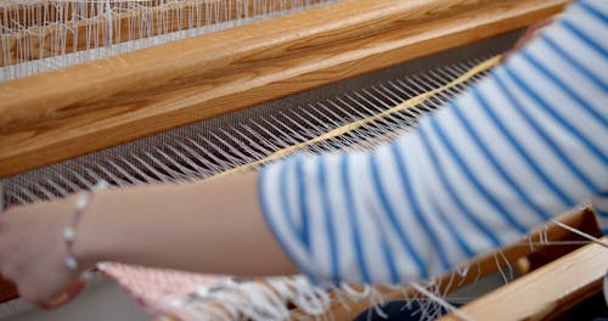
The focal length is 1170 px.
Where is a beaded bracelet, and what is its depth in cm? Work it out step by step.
Position in the image: (73, 227)
Endpoints: (68, 269), (99, 182)
Size in the image = √((99 - 68)² + (269 - 182)²) = 92 px
Physical size ≈ 6.5 cm
Depth = focal length · physical size / size in the image = 1170 · 6.5 / 92 = 82.7 cm
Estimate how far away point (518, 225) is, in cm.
78.6
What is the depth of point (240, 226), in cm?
79.8
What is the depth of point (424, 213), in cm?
76.8
